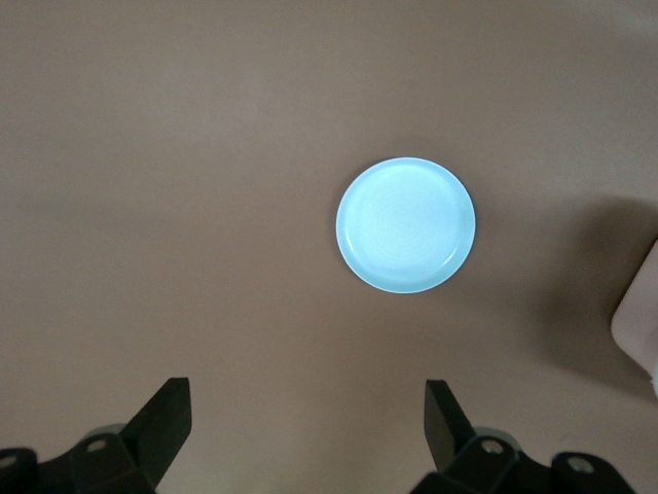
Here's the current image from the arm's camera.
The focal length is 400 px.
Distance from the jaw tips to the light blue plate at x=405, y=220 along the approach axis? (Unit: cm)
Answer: 39.3 centimeters in the pointing direction.
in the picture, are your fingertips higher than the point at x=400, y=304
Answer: No.
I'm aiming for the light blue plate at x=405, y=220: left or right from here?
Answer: The light blue plate at x=405, y=220? right.
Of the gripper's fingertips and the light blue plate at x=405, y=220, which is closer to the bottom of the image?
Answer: The gripper's fingertips are closer to the bottom edge than the light blue plate at x=405, y=220.
